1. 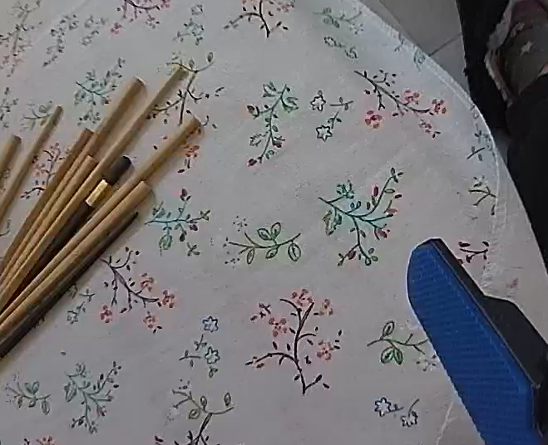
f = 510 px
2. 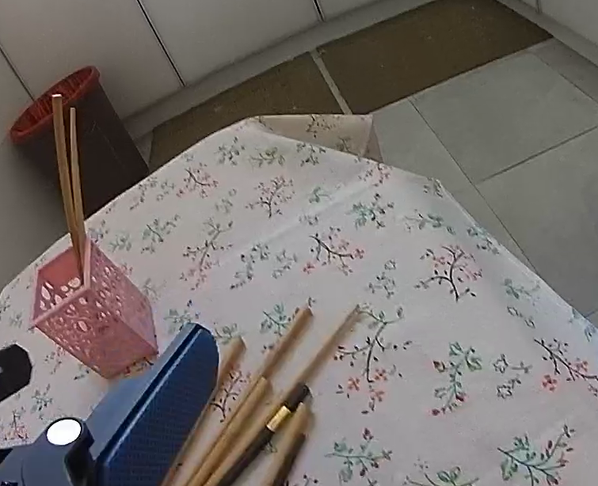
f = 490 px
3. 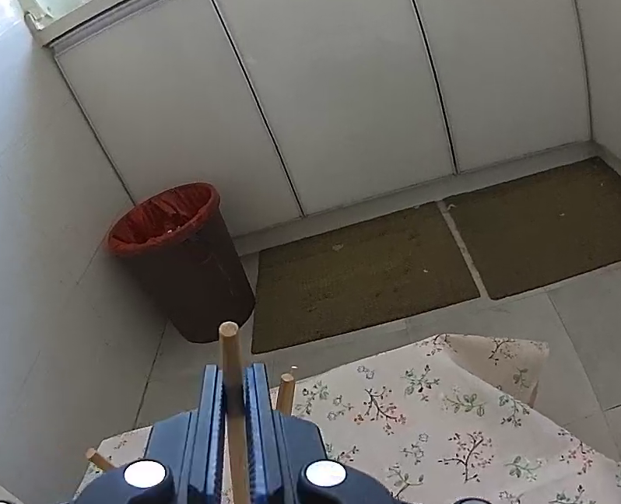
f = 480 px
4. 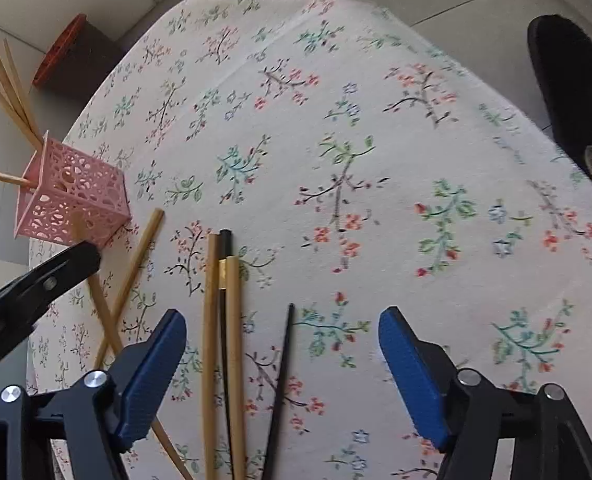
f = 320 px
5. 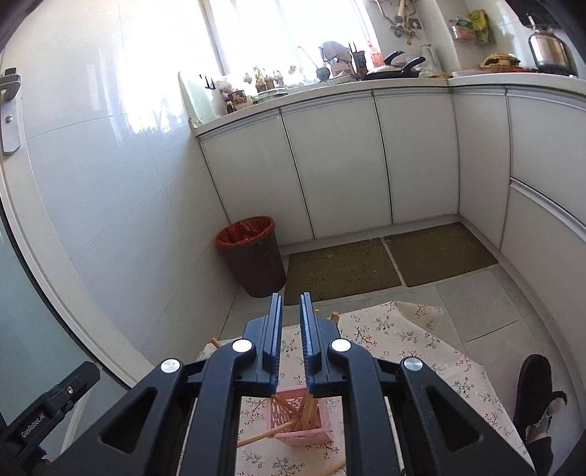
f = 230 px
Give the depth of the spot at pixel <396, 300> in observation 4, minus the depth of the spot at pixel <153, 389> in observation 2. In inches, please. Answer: 2.7 inches
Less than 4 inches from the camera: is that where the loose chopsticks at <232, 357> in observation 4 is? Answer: Nope
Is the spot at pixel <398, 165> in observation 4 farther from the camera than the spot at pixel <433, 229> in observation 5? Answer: Nope
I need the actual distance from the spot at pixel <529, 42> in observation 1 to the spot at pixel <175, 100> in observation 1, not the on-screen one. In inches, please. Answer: 12.8 inches
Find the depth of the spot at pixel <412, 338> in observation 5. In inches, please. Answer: 14.6 inches
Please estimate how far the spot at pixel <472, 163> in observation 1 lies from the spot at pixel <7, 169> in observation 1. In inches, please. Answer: 13.3 inches
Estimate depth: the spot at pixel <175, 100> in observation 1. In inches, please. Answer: 12.9 inches
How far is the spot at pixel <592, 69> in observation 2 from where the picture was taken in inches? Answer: 31.0 inches
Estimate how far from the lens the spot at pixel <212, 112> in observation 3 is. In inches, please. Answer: 40.5 inches
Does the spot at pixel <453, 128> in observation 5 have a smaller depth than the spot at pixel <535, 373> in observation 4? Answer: Nope
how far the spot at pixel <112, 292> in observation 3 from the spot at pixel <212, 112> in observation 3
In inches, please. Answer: 18.0 inches
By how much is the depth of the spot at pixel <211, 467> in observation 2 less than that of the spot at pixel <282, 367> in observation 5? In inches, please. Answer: 2.7 inches
